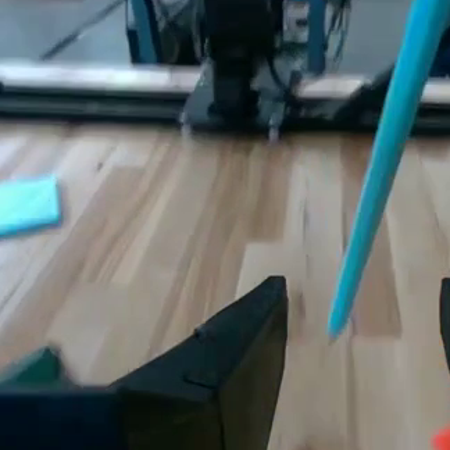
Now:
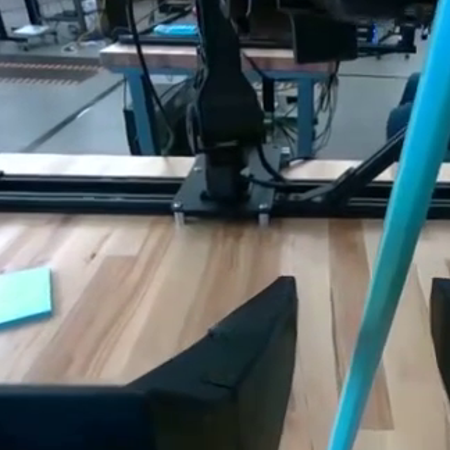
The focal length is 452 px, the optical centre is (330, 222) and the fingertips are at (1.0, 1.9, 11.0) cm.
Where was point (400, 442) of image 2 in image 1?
[408, 351]
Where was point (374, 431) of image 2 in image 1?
[382, 338]
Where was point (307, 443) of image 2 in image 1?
[317, 347]
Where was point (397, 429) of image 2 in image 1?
[404, 339]
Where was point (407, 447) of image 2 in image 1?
[416, 357]
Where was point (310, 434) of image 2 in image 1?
[319, 339]
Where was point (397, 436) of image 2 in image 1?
[405, 346]
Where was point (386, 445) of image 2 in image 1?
[394, 351]
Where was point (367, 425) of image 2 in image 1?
[375, 324]
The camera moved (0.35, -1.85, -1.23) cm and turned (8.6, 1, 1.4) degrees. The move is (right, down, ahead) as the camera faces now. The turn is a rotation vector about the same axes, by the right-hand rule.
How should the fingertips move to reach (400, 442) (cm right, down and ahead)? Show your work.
Match in image 1: (408, 351)
Lens distortion: small, but the parallax is too slight for a reliable depth
Estimated depth ≈ 32.8 cm
Right of the camera = (x − centre x) × depth / focal length = (400 − 330) × 32.8 / 452 = 5.1 cm
Down from the camera = (y − centre y) × depth / focal length = (442 − 222) × 32.8 / 452 = 16.0 cm
From the fingertips = (right, down, depth) − fingertips = (5.1, 16.0, 32.8) − (1.0, 1.9, 11.0) = (4.1, 14.1, 21.8) cm
Between the fingers? no
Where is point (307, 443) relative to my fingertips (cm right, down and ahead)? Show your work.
Match in image 1: (317, 347)
Lens distortion: small, but the parallax is too slight for a reliable depth
Estimated depth ≈ 32.6 cm
Right of the camera ≈ -1.7 cm
Down from the camera ≈ 16.1 cm
From the fingertips = (right, down, depth) − fingertips = (-1.7, 16.1, 32.6) − (1.0, 1.9, 11.0) = (-2.7, 14.2, 21.6) cm
Between the fingers? no
